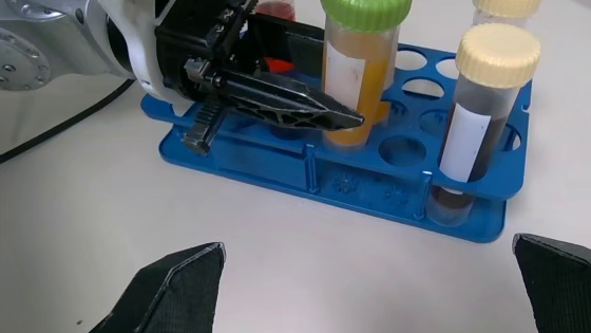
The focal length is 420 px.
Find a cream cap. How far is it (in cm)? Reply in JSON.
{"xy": [498, 54], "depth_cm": 17.8}
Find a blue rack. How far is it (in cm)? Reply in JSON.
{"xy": [310, 168], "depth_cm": 25.3}
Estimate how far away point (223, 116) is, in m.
0.22
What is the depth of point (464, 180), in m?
0.23
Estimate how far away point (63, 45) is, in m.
0.21
